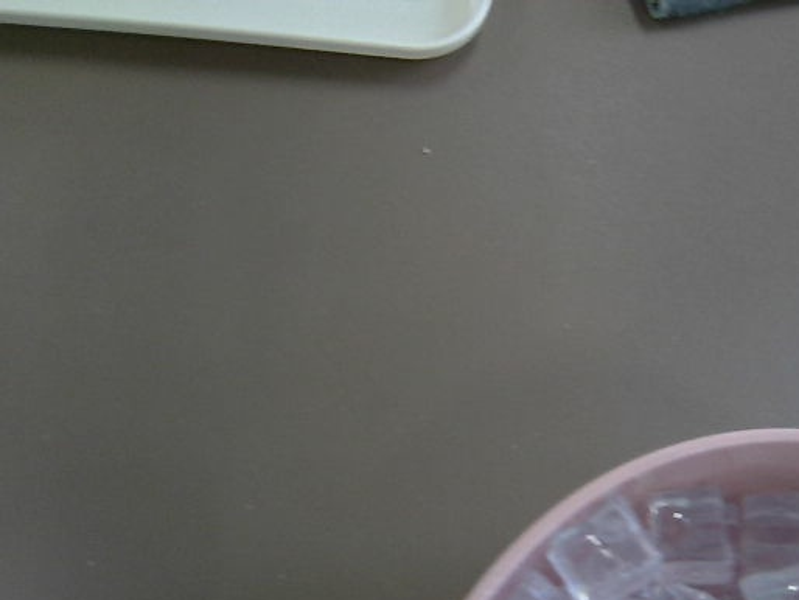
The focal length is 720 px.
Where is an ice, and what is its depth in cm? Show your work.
Position in the image: (607, 558)
Opposite edges: (564, 582), (643, 532)
Span in the image = sqrt((643 - 564)^2 + (582 - 532)^2) = 93 px
Actual span ≈ 2.6 cm
Depth = focal length * actual span / span in the image = 720 * 2.6 / 93 = 20.1 cm
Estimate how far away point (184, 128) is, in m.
0.295
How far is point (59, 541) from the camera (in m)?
0.251
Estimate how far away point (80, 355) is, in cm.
26.8
